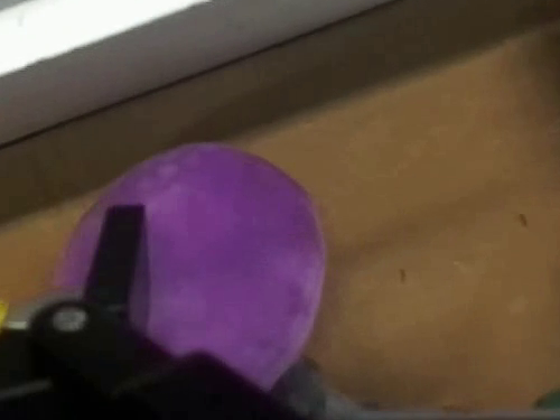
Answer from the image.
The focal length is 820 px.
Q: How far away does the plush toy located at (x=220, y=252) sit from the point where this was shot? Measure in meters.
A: 0.167 m
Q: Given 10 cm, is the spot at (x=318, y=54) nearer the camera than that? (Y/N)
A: N
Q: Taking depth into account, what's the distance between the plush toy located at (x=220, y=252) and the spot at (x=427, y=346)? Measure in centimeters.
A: 7.9 cm
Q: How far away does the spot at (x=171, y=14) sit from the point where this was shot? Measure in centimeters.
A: 15.1 cm
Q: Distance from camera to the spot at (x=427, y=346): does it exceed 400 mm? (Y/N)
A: N
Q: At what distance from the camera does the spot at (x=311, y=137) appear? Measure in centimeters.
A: 22.2 cm
